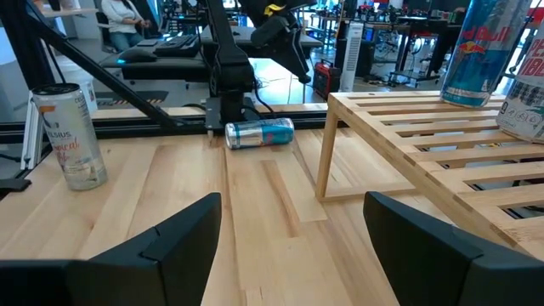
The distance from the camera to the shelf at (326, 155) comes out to 39 centimeters.
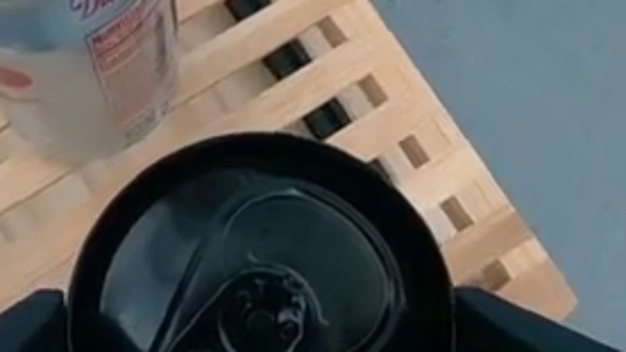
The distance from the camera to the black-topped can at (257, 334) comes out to 10 centimeters.
